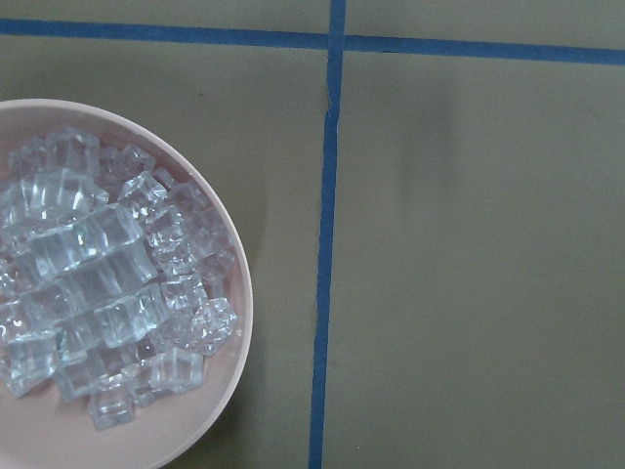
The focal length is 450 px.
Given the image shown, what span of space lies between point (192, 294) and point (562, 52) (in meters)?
0.294

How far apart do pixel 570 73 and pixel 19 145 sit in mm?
350

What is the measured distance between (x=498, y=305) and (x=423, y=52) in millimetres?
188

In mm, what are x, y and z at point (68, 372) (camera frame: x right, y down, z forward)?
(-148, 85, 273)

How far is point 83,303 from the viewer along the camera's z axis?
0.871 ft

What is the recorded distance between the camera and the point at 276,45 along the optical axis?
0.304 m

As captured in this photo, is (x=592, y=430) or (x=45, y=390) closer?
(x=45, y=390)

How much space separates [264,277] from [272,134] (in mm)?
101

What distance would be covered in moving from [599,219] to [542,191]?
4.8 centimetres

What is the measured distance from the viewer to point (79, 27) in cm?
29.9

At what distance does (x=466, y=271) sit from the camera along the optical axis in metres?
0.328

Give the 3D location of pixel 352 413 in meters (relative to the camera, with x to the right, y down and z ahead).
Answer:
(0.029, 0.136, 0.341)

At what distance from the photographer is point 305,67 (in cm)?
30.6

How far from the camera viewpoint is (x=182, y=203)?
0.871 ft

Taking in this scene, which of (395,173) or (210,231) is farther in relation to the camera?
(395,173)

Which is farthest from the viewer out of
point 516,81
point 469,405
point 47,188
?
point 469,405

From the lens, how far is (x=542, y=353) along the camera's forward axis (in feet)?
1.109

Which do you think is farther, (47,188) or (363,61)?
(363,61)

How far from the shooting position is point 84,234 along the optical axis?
256 millimetres

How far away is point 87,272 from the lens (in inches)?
10.30

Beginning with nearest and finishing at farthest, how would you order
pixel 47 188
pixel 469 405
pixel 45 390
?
1. pixel 47 188
2. pixel 45 390
3. pixel 469 405

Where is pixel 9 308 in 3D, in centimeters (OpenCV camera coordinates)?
(-18.7, 4.6, 27.6)

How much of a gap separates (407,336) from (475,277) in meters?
0.066
